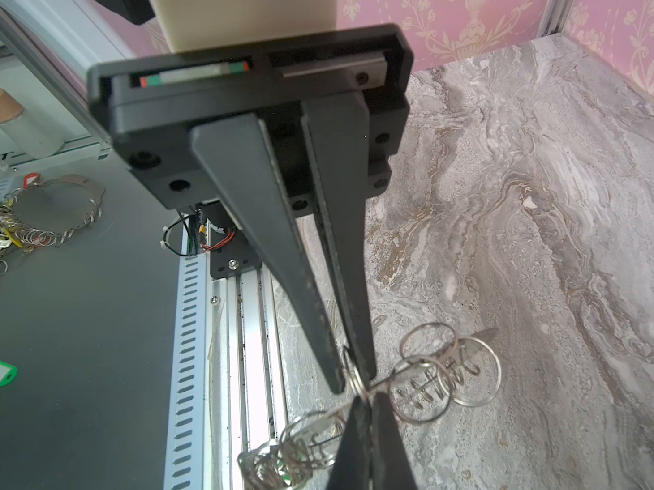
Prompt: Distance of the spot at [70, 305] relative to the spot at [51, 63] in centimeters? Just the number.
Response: 40.5

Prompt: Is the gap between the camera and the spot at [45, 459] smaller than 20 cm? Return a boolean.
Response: False

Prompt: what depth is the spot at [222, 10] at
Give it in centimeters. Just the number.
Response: 9.0

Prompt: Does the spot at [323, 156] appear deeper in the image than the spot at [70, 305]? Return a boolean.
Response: False

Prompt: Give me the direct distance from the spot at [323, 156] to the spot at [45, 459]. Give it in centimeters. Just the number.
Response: 48.1

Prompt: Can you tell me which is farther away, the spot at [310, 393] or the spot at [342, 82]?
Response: spot at [310, 393]

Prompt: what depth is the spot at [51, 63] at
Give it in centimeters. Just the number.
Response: 59.0

